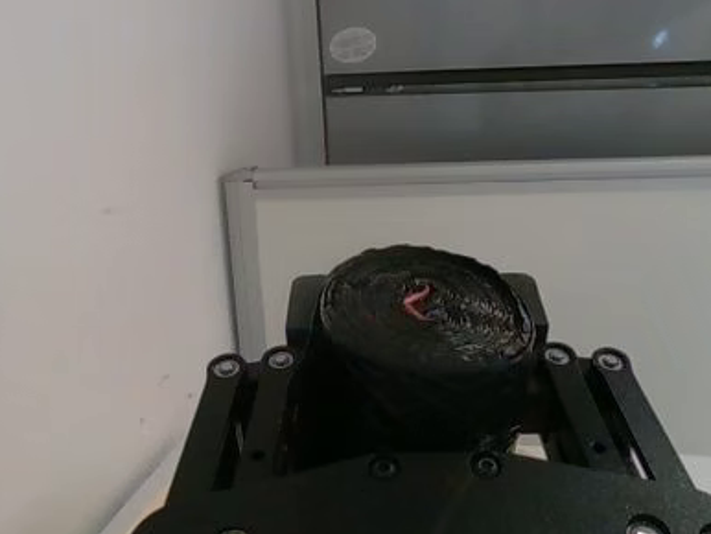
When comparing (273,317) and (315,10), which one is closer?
(273,317)

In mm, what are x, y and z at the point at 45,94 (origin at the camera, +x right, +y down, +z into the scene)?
(-210, -117, 502)

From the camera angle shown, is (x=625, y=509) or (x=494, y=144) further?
(x=494, y=144)

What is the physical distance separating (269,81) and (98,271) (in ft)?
1.39

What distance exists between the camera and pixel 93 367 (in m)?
0.57

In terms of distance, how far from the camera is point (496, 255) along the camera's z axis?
0.77 m

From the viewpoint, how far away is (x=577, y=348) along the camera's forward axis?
78.4cm

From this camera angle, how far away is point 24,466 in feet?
1.62

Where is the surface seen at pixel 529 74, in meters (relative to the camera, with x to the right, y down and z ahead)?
(0.231, -0.256, 0.941)

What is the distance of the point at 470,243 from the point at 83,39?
1.374 feet

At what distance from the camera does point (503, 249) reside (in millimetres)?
764

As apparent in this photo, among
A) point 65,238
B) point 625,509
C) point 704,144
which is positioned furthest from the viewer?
point 704,144

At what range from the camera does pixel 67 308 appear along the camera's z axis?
532 mm

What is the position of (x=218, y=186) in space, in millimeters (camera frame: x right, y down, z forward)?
(-143, -85, 776)

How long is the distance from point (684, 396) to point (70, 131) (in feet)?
2.17

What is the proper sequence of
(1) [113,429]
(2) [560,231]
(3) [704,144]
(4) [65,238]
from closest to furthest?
(4) [65,238] < (1) [113,429] < (2) [560,231] < (3) [704,144]

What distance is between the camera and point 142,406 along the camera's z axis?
2.095 ft

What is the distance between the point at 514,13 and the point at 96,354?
0.67m

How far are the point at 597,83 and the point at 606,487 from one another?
35.86 inches

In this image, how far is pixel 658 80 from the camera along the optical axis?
0.92m

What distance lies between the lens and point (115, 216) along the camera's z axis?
1.932ft

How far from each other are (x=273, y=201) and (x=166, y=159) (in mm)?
140
